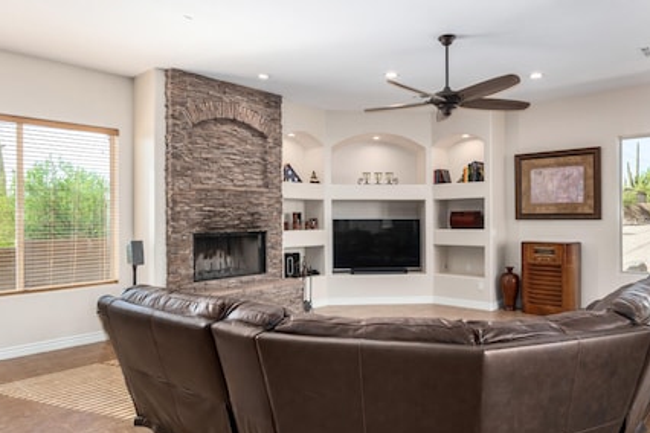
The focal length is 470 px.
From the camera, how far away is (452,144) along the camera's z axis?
7202mm

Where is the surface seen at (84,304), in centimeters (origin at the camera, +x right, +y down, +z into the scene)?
(-249, 92, 517)

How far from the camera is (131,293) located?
2759mm

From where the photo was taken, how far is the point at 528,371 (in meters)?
1.64

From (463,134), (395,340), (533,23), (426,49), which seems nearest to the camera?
(395,340)

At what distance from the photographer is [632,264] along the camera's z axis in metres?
5.50

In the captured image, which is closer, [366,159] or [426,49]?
[426,49]

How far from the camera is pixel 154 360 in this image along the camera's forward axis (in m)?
2.52

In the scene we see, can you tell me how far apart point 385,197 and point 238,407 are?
5139 millimetres

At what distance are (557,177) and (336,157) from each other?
10.8 ft

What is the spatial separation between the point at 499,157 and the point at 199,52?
4173 millimetres

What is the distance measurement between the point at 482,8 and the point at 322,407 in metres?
3.04

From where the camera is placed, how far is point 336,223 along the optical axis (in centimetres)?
704

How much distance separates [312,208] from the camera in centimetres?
724

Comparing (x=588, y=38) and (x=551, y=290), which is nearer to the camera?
(x=588, y=38)

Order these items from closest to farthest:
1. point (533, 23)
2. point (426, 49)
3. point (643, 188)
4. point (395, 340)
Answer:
point (395, 340), point (533, 23), point (426, 49), point (643, 188)

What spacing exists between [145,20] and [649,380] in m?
4.20

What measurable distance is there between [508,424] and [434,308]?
4.96m

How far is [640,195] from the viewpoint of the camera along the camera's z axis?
5439 mm

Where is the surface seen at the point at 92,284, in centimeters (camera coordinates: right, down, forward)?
(-245, 72, 526)

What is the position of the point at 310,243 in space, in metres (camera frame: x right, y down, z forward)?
(-0.19, 0.39, 6.89)

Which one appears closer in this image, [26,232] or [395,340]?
[395,340]

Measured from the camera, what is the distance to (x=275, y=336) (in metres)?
1.86
